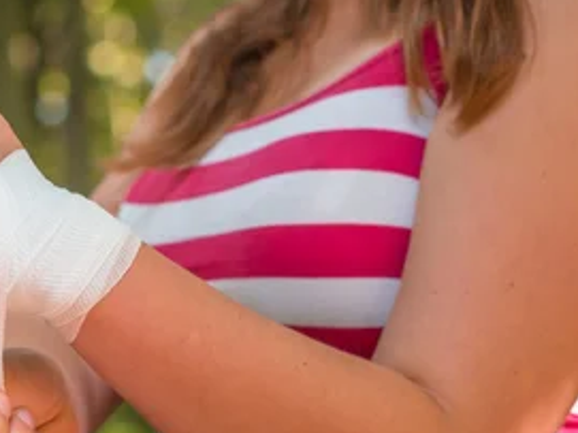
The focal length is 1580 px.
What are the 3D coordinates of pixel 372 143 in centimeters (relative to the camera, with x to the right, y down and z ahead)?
(8, -7, 151)

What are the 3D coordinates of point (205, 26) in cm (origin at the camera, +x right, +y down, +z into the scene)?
(-11, -25, 208)

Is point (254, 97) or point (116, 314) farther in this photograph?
point (254, 97)

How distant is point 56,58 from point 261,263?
12321 millimetres

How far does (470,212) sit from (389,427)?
0.24 meters

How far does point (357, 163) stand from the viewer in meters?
1.51

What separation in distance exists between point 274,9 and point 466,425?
85 centimetres

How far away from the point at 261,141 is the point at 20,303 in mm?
511

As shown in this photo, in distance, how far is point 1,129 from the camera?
127 cm

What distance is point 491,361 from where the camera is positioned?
4.24 feet

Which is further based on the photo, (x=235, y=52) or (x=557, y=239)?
(x=235, y=52)

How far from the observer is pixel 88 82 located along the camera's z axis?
41.1 ft

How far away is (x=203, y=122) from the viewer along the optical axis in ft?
6.12

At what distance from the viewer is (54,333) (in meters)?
1.56

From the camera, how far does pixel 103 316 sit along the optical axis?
3.77 ft

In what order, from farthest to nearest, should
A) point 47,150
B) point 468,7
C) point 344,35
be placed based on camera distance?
point 47,150 → point 344,35 → point 468,7

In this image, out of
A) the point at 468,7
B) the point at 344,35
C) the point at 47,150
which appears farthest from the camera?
the point at 47,150

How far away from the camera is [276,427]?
3.89 feet

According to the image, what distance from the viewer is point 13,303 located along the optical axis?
1204 mm

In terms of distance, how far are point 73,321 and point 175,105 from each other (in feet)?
2.67

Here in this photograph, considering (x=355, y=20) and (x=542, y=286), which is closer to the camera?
(x=542, y=286)

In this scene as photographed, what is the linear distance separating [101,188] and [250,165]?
434 millimetres

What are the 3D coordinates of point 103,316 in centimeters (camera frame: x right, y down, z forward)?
(-14, 7, 115)
